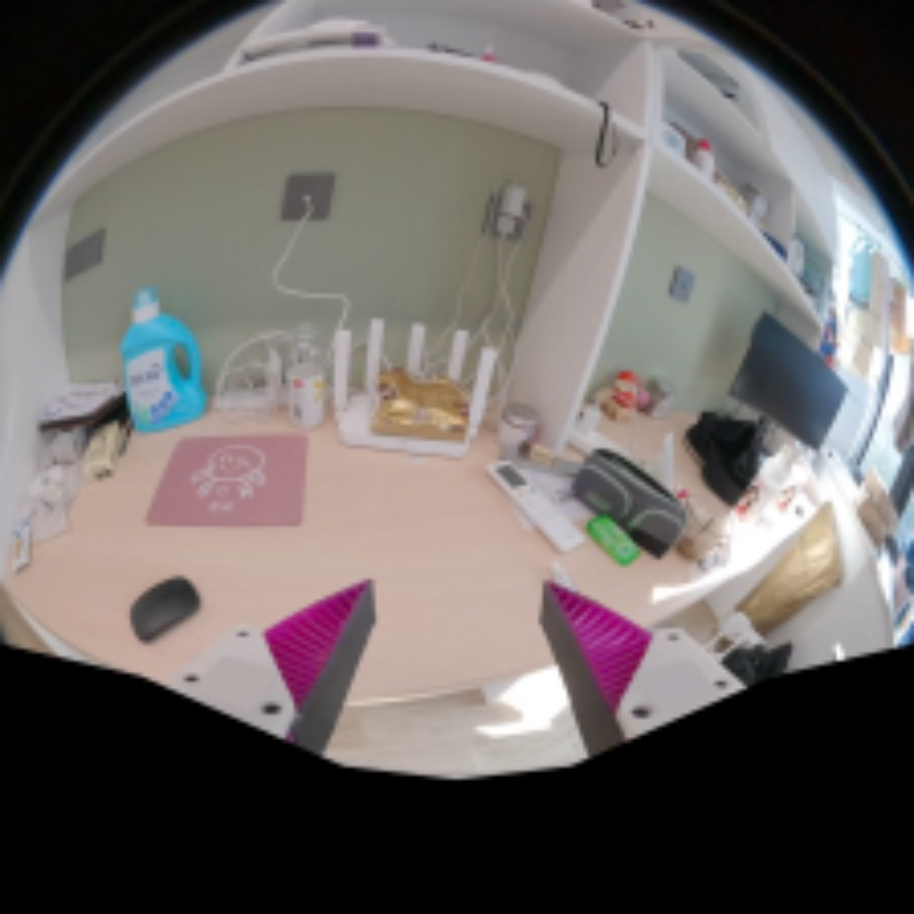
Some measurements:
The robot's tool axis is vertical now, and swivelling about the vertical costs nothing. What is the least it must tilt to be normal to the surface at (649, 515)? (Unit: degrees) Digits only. 83
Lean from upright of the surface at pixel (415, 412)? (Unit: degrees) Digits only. 38
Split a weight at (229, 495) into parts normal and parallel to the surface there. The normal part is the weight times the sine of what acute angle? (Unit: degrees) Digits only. 90
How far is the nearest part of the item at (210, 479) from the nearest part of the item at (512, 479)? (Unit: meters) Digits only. 0.288
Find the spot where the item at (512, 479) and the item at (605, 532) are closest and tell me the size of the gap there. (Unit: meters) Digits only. 0.030
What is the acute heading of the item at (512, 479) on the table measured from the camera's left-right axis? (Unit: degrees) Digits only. 56
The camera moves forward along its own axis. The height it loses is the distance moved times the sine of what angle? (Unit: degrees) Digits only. 36
